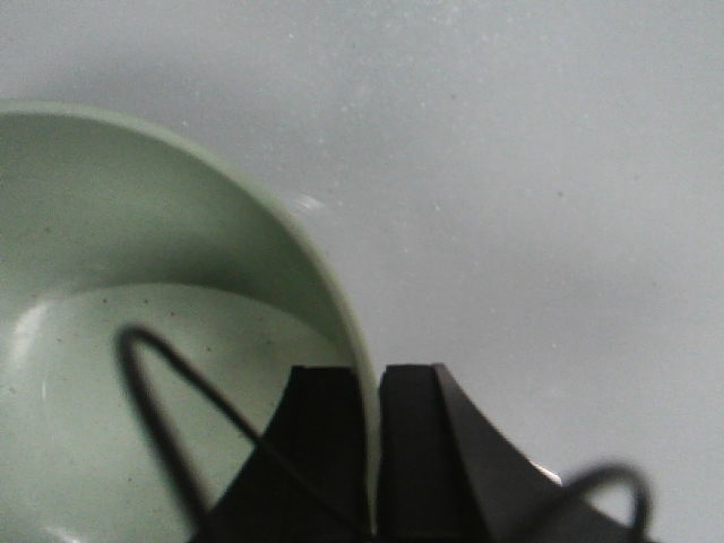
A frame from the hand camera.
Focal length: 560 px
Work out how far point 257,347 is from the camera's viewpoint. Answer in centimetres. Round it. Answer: 16 cm
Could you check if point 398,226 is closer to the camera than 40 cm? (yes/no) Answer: yes
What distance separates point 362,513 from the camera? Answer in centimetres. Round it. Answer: 7 cm
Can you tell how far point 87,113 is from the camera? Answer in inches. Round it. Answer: 6 in
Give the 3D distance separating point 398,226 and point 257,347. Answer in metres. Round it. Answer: 0.05 m
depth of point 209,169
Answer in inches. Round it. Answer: 5 in
